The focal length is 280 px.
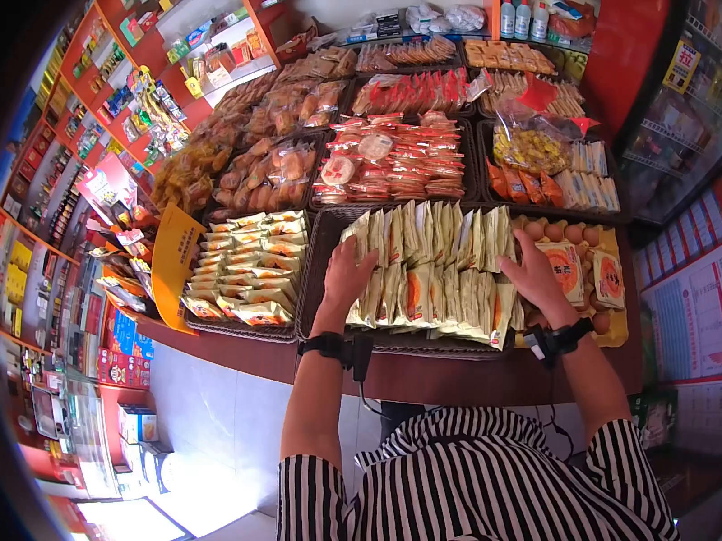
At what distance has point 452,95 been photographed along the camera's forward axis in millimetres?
644

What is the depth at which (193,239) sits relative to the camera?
0.69 m

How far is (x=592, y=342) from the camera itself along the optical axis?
0.26 m

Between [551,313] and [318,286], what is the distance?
423mm

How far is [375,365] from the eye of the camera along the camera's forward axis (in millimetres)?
544

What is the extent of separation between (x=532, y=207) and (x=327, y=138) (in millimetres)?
576

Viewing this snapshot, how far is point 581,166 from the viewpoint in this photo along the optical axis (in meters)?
0.51

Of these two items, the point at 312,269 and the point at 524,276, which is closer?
the point at 524,276

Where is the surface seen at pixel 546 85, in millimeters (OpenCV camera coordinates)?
(431, -473, 455)

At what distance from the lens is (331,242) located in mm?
593

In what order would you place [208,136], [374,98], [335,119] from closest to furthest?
[374,98] < [335,119] < [208,136]

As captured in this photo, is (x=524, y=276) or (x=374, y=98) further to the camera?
(x=374, y=98)

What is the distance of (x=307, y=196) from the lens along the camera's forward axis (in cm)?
65.4

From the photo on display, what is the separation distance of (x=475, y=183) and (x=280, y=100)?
704 millimetres

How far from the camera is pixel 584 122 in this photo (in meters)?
0.44

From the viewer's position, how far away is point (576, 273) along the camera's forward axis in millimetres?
402

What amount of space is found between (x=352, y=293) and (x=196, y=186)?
0.69 metres

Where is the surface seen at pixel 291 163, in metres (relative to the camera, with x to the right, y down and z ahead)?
(-0.184, -0.267, 0.652)

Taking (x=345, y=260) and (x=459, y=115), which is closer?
(x=345, y=260)

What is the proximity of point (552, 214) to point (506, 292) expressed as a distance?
0.25 m

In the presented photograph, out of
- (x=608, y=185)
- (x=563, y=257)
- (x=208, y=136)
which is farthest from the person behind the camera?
(x=208, y=136)

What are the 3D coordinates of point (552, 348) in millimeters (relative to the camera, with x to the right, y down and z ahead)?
(262, 110, 306)

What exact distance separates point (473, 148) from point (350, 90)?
502mm
